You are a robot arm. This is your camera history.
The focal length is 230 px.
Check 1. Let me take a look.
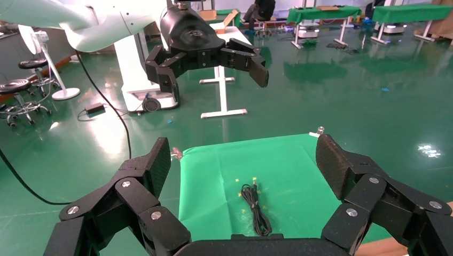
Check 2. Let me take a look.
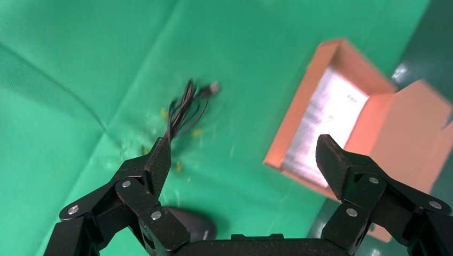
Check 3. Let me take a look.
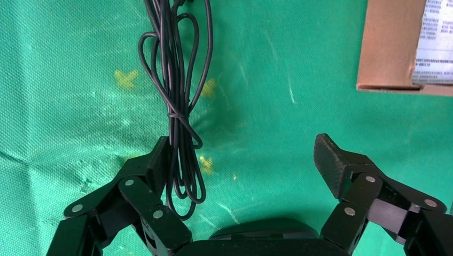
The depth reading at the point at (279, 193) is 20 centimetres.
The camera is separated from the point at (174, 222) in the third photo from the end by 8 centimetres.
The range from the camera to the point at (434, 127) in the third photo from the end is 188 centimetres.
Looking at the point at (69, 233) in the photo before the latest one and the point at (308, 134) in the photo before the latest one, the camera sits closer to the point at (69, 233) in the photo before the latest one.
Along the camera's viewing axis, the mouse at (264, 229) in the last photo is 19 centimetres out.
